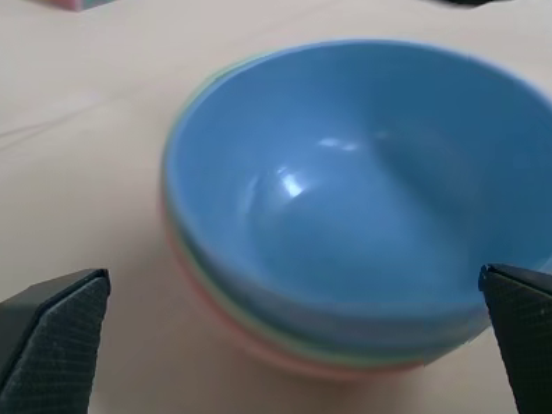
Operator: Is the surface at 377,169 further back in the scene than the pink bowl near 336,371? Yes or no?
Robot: Yes
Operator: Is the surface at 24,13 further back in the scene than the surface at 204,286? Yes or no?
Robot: Yes
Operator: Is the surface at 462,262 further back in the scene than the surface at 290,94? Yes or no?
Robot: No
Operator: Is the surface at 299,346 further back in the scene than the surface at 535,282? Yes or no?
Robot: Yes
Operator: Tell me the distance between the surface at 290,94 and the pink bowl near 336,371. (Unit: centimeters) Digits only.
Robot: 12.7
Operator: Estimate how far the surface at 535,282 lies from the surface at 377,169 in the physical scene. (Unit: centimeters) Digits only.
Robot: 16.4
